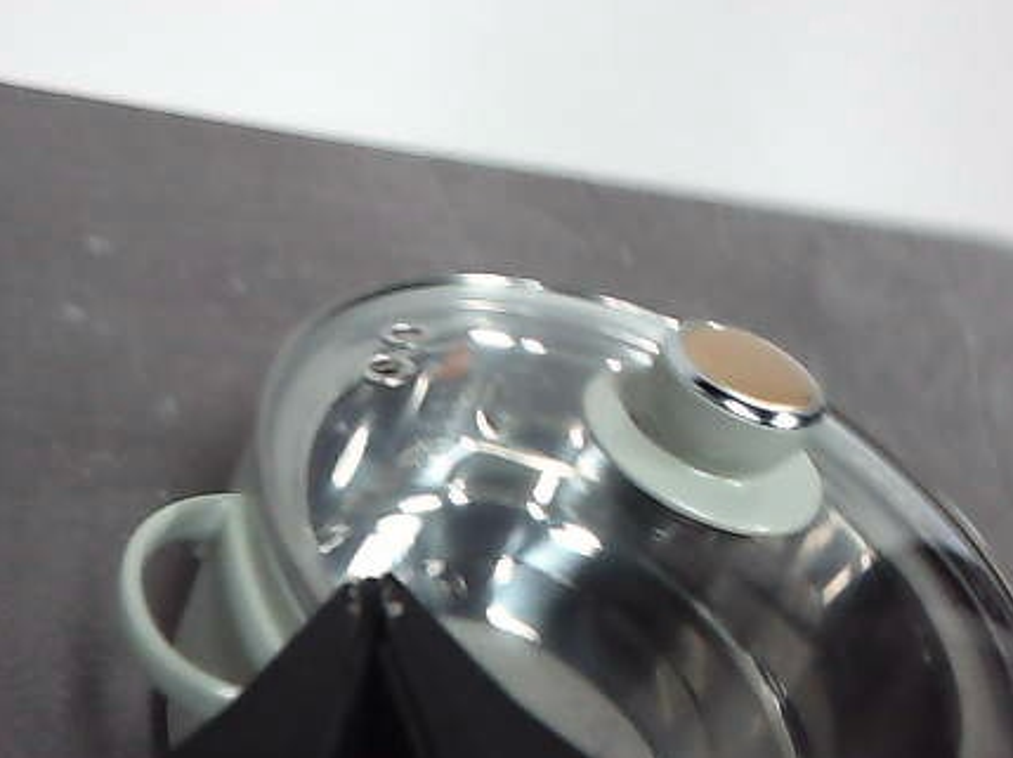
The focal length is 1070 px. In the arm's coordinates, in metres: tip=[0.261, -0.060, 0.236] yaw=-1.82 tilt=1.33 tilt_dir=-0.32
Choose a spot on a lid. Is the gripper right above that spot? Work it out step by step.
Lid: pixel (544, 511)
Going straight down, the gripper lands: below the image
Gap right in the image ≈ 0.102 m
Gap up in the image ≈ 0.199 m
Image right, in the arm's axes = (cos(yaw), sin(yaw)) = (cos(-1.82), sin(-1.82)) = (-0.247, -0.969)
Image up, in the arm's axes = (-sin(yaw), cos(yaw)) = (0.969, -0.247)
Move = gap right × image right + gap up × image up = 0.102 × (-0.247, -0.969) + 0.199 × (0.969, -0.247) = (0.168, -0.148) m
Goal = tip + move = (0.261, -0.060) + (0.168, -0.148) = (0.429, -0.208) m
Distance to move = √(0.168² + (-0.148)²) = 0.224 m
Lined up (within 0.02 m)? 0.224 ≥ 0.02, so no
